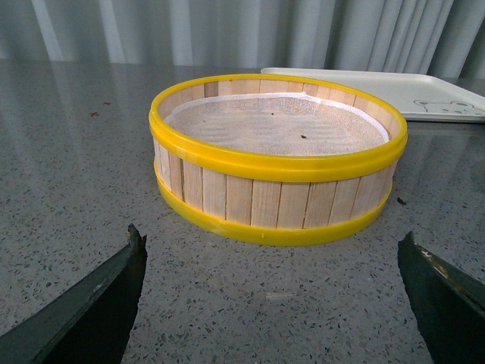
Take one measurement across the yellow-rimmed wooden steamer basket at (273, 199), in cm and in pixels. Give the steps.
True size ≈ 17.6 cm
Edges: (155, 151), (394, 168)
Size in pixels = √((394 − 155)² + (168 − 151)²) = 240 px
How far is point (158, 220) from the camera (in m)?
0.228
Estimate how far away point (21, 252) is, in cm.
19.3
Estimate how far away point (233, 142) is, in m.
0.284
